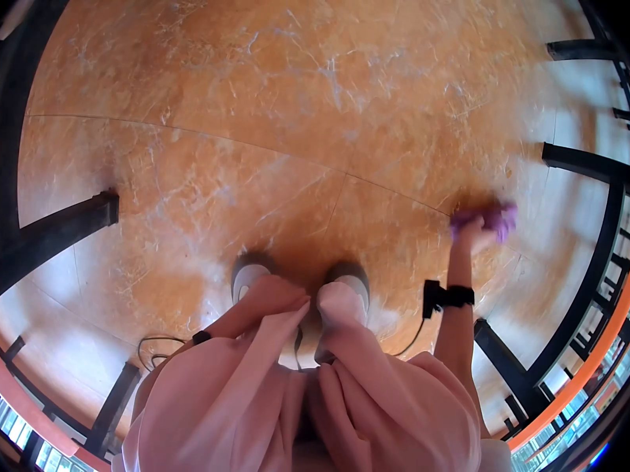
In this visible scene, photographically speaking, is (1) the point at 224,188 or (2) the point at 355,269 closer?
(1) the point at 224,188

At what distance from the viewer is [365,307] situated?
0.455 m

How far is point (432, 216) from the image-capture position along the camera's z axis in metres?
0.454

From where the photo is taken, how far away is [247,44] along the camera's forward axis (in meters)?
0.312

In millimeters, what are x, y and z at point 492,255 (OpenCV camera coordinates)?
(474, 50, 518)

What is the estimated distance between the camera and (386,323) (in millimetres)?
539

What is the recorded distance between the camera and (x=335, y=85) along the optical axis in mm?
354

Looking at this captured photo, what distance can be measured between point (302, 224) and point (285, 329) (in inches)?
7.79

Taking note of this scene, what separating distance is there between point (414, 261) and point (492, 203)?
25.6cm

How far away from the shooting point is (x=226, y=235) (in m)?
0.426

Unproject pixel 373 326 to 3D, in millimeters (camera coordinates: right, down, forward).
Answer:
(142, 214, 539)

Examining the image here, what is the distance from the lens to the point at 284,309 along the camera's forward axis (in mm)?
369

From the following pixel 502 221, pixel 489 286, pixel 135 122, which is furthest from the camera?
pixel 489 286

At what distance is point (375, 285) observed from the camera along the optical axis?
496mm

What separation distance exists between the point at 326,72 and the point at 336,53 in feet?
0.155

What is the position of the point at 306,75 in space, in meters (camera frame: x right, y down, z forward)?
(-0.010, -0.271, 0.343)

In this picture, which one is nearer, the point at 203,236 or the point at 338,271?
the point at 203,236

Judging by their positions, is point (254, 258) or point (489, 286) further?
point (489, 286)

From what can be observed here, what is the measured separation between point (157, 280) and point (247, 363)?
373mm

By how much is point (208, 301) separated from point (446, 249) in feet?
1.742

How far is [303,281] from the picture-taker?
18.30 inches

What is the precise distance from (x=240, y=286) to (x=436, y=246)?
40.7 cm

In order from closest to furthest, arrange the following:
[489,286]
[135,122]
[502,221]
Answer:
[135,122]
[502,221]
[489,286]
